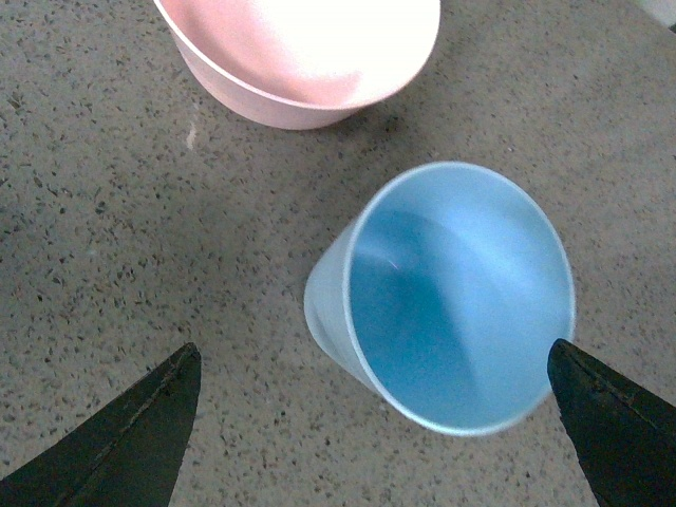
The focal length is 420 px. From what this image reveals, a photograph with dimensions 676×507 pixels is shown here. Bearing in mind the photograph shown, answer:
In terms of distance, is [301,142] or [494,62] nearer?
[301,142]

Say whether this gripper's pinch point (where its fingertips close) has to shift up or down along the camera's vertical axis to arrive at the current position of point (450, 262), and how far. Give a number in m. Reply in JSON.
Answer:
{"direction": "up", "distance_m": 0.021}

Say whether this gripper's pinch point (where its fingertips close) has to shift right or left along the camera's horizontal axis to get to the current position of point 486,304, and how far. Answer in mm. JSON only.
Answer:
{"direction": "right", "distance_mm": 45}

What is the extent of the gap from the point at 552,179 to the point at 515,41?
8.6cm

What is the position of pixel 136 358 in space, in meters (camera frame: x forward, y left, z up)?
(0.156, 0.075, -0.037)

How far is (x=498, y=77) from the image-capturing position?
0.783ft

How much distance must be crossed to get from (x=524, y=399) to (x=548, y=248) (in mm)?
46

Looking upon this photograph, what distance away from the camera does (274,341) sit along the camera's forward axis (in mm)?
174

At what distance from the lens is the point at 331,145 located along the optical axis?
0.197 metres

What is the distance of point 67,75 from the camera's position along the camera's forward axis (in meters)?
0.164

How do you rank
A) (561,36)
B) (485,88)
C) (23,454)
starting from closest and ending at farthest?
(23,454), (485,88), (561,36)

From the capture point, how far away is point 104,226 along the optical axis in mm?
159

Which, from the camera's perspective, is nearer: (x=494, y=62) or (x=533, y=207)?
(x=533, y=207)

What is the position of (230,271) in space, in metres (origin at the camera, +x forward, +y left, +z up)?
(0.172, 0.044, -0.005)

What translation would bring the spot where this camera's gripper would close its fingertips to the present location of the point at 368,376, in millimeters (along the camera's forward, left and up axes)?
(0, 1, -6)

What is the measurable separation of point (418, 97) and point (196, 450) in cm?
19.2

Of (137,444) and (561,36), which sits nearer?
(137,444)

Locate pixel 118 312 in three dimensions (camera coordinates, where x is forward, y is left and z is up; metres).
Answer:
(0.156, 0.082, -0.020)

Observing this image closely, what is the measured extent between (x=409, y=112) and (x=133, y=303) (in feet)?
0.513

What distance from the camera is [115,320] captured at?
156mm

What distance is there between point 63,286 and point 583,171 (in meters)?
0.273

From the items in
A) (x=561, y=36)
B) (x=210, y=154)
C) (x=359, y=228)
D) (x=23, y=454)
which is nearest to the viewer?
(x=359, y=228)

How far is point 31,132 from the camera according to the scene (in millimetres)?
157

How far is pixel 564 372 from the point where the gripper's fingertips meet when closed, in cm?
4.4

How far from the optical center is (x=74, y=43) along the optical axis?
0.167 meters

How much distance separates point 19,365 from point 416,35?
0.638 ft

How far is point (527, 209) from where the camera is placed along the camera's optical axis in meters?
0.127
